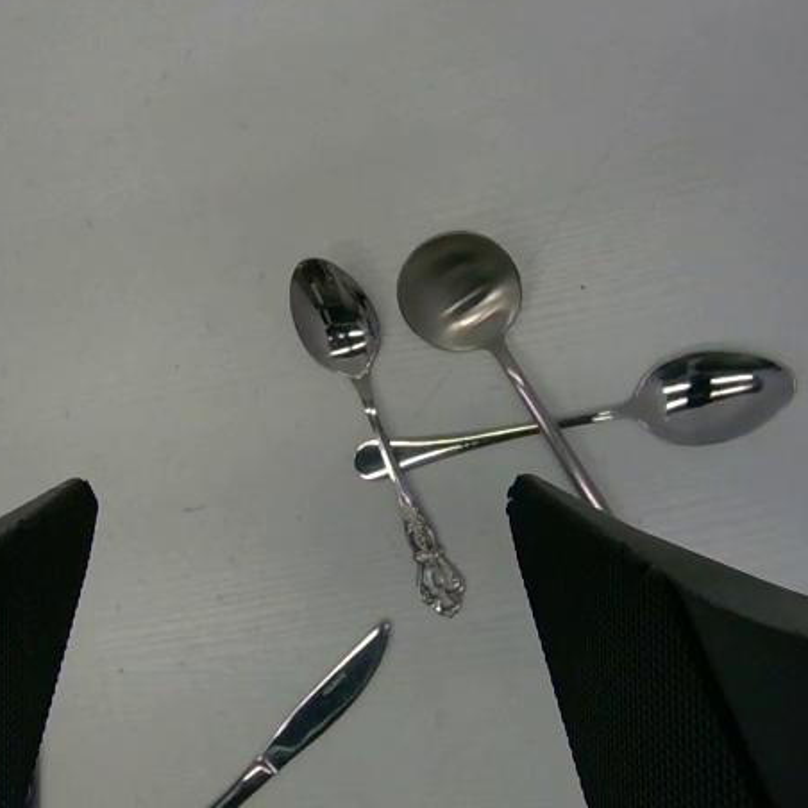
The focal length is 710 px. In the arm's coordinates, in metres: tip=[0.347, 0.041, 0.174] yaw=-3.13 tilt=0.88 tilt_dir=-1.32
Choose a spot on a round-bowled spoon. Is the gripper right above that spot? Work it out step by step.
Round-bowled spoon: at (460, 281)
Where the gripper would land: (412, 419)
Offset right in the picture: about 0.023 m
Offset up in the picture: about 0.057 m
Picture right, in the arm's axes = (cos(yaw), sin(yaw)) = (cos(-3.13), sin(-3.13)) = (-1.000, -0.012)
Picture up, in the arm's axes = (-sin(yaw), cos(yaw)) = (0.012, -1.000)
Move = offset right * picture right + offset up * picture up = 0.023 * (-1.000, -0.012) + 0.057 * (0.012, -1.000) = (-0.022, -0.057) m
Target = tip + move = (0.347, 0.041) + (-0.022, -0.057) = (0.325, -0.016) m
Length of the move = sqrt((-0.022)^2 + (-0.057)^2) = 0.061 m
Lined up (within 0.02 m)? 0.061 >= 0.02, so no
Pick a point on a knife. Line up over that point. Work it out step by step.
Knife: at (344, 683)
Where the gripper would land: (412, 419)
Offset right in the picture: about -0.030 m
Offset up in the picture: about -0.122 m
Picture right, in the arm's axes = (cos(yaw), sin(yaw)) = (cos(-3.13), sin(-3.13)) = (-1.000, -0.012)
Picture up, in the arm's axes = (-sin(yaw), cos(yaw)) = (0.012, -1.000)
Move = offset right * picture right + offset up * picture up = -0.030 * (-1.000, -0.012) + (-0.122) * (0.012, -1.000) = (0.029, 0.122) m
Target = tip + move = (0.347, 0.041) + (0.029, 0.122) = (0.376, 0.163) m
Length of the move = sqrt(0.029^2 + 0.122^2) = 0.125 m
Lined up before moving (within 0.02 m)? 0.125 >= 0.02, so no
